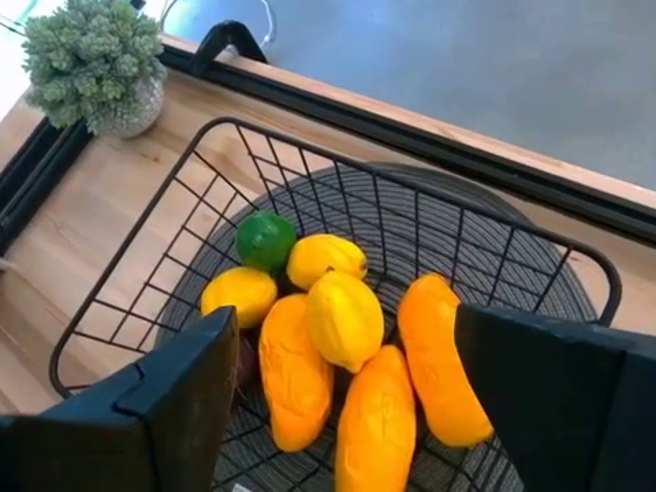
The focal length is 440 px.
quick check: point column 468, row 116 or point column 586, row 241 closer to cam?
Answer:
point column 586, row 241
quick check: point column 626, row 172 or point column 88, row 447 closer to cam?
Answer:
point column 88, row 447
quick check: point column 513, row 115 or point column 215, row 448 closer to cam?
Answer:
point column 215, row 448
